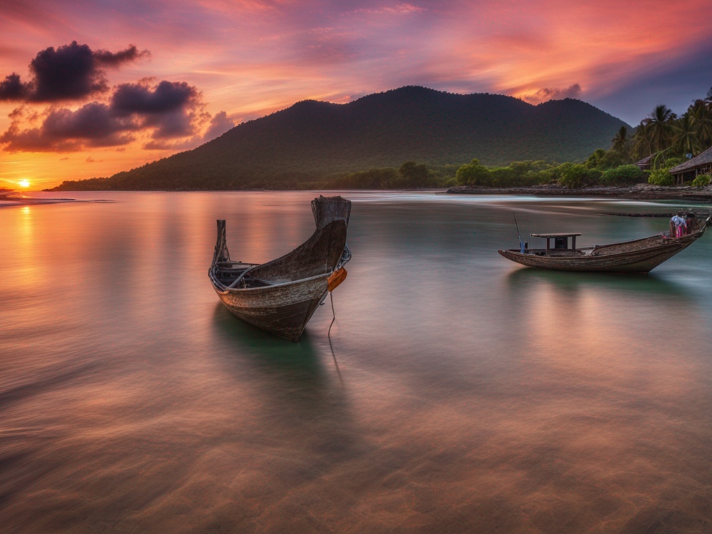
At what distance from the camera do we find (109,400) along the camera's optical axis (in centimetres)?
746

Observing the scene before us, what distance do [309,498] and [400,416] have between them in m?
2.00

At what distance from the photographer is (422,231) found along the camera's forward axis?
34.9m

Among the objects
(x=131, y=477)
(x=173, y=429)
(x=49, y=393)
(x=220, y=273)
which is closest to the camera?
(x=131, y=477)

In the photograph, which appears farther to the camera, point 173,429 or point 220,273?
point 220,273

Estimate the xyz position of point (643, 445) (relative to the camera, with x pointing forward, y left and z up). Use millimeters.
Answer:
(5850, -3143, -1950)

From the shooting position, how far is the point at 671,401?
7085 millimetres

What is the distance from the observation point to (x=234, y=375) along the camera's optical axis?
8.50 m

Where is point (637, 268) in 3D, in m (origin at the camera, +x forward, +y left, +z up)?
(15.69, -8.24, -0.05)

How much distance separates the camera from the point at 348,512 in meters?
4.83

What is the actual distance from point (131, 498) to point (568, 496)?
4069 mm

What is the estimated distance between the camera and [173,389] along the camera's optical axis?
794 cm

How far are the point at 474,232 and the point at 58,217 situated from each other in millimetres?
41588

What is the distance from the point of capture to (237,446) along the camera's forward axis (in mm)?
6090

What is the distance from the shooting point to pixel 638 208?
55.4 metres

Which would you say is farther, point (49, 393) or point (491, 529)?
point (49, 393)

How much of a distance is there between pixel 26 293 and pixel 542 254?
15464mm

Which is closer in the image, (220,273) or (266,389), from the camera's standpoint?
(266,389)

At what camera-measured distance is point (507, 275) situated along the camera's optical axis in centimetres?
1726

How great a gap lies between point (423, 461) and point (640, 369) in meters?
4.74

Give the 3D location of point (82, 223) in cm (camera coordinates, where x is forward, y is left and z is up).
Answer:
(4480, 2255, 358)

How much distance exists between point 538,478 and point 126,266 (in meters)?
19.0

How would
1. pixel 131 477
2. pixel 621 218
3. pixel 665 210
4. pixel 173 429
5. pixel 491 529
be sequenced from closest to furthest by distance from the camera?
pixel 491 529 < pixel 131 477 < pixel 173 429 < pixel 621 218 < pixel 665 210
